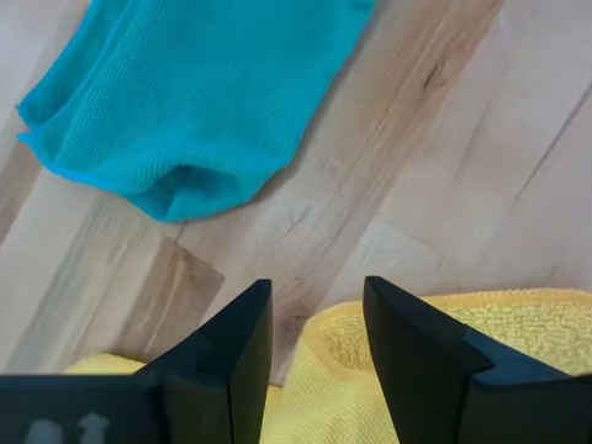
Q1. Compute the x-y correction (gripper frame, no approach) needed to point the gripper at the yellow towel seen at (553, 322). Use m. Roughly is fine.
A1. right by 0.09 m / down by 0.03 m

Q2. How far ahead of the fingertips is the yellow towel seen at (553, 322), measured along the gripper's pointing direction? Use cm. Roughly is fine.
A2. 3 cm

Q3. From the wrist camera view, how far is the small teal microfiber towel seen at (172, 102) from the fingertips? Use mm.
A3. 132 mm

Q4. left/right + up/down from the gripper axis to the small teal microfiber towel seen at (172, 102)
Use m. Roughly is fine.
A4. left by 0.06 m / up by 0.05 m

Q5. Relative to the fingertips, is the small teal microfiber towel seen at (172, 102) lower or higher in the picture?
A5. higher

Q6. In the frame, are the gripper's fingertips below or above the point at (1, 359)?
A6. above

